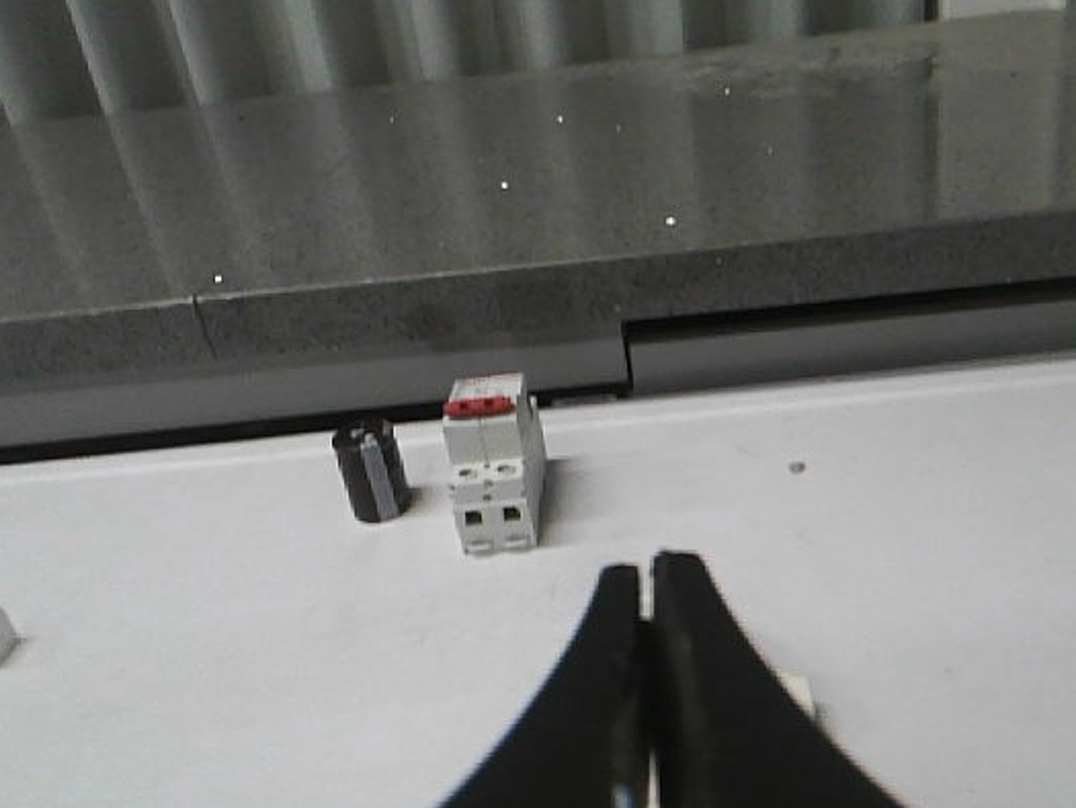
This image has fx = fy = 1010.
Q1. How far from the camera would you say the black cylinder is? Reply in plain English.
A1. The estimated depth of the black cylinder from the camera is 48.9 cm.

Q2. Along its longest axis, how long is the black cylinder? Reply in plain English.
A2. The estimate for the length of the black cylinder is 5.0 cm.

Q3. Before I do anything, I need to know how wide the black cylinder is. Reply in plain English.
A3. From the image, the width of the black cylinder is estimated at 2.7 cm.

